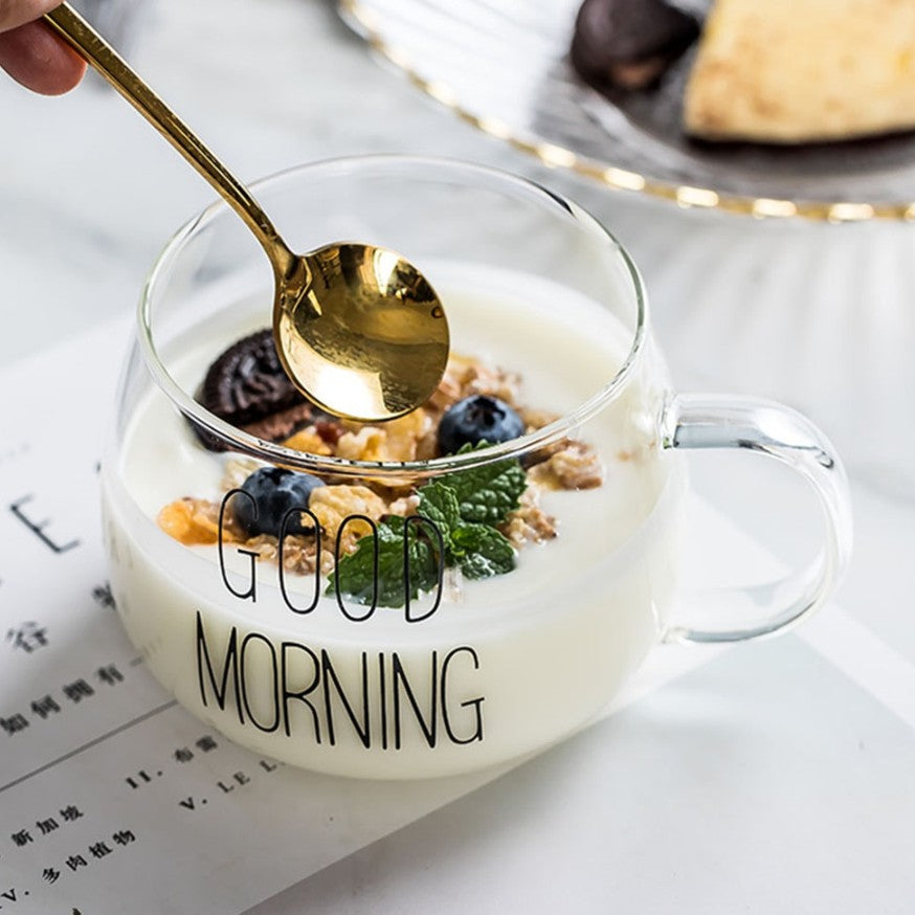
The breadth of the white milk is about 0.10m.
By my estimate, the blueberry @ (x=273, y=500) is 0.39m from the camera.
The Euclidean distance from the dried fruit piece @ (x=193, y=521) to the white milk @ (x=475, y=632) measures 0.05m.
The width of the spoon bowl @ (x=361, y=331) is 0.03m.
The estimated width of the chocolate pastry @ (x=252, y=393) is 0.02m.
